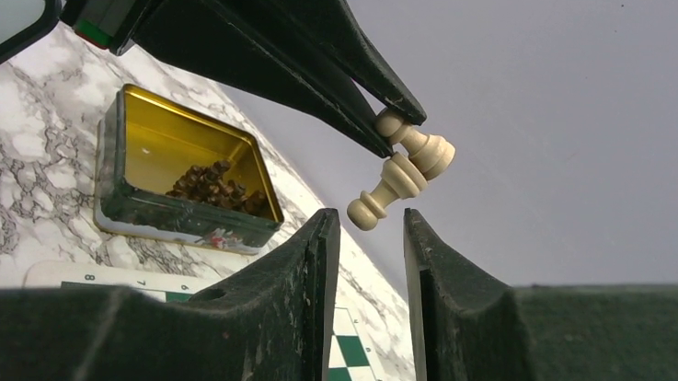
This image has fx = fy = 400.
Before grasping the board @ (353, 363), does the gripper need to go left? -> Yes
In gripper-forward terms, how far away is the gold tin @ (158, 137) from the tips? A rough figure will do. -> 0.25 meters
Along the gripper's forward direction, how far do the fingertips have left to the board @ (353, 363)? A rough figure will do. -> 0.03 meters
Would you say the pale pawn @ (402, 185) is less than 0.05 meters from the gripper's fingertips? -> Yes
